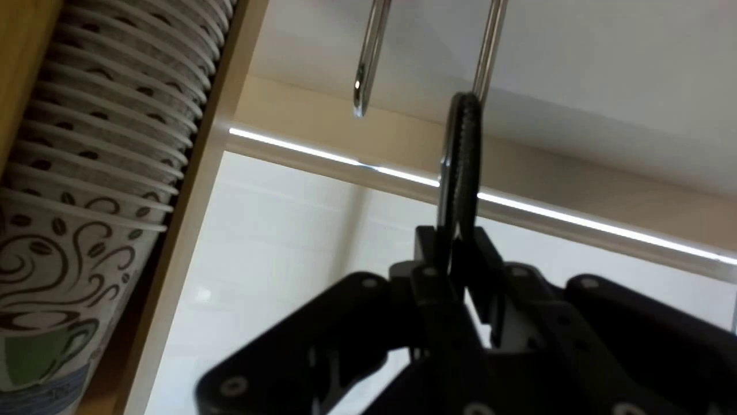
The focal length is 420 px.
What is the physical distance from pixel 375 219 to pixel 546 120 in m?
0.396

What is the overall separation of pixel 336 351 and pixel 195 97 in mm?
191

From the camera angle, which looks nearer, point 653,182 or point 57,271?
point 57,271

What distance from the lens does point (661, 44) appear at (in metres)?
0.451

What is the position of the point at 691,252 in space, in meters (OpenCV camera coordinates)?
(0.682, 0.092, 0.901)

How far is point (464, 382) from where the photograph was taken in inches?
2.95

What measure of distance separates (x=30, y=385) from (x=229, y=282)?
73.5 centimetres

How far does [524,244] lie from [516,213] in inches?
2.80

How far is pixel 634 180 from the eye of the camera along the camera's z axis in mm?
845

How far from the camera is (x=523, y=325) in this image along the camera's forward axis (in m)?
0.102

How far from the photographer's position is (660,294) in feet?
3.034

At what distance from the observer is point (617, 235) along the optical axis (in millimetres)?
918

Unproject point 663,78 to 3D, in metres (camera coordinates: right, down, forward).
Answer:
(0.353, -0.158, 0.511)

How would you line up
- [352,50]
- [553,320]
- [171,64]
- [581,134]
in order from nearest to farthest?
1. [553,320]
2. [171,64]
3. [352,50]
4. [581,134]

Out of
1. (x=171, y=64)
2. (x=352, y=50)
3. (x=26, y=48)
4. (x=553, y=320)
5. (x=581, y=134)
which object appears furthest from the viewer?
(x=581, y=134)

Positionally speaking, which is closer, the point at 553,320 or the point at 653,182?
the point at 553,320

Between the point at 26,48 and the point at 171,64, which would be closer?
the point at 26,48

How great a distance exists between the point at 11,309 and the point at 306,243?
0.735m

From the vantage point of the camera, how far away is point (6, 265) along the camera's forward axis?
0.616ft

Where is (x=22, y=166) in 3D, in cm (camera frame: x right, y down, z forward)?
(-15.2, -1.9, 18.5)

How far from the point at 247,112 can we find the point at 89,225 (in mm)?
690

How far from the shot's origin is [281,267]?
0.921 metres

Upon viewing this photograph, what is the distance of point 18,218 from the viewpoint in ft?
0.612
